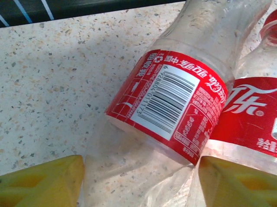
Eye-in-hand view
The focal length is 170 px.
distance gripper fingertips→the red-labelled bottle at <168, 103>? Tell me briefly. 0.038 metres, roughly.
